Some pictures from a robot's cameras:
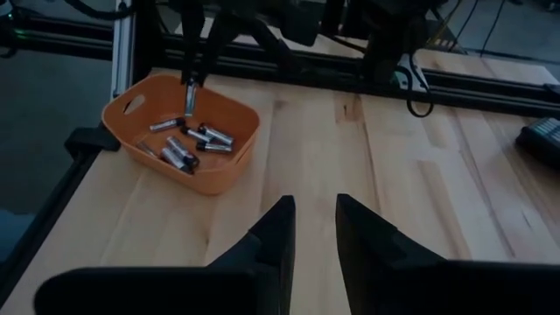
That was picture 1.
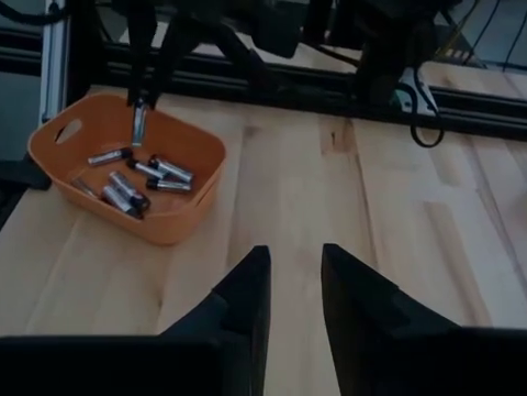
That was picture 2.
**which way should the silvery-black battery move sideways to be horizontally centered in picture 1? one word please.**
Right

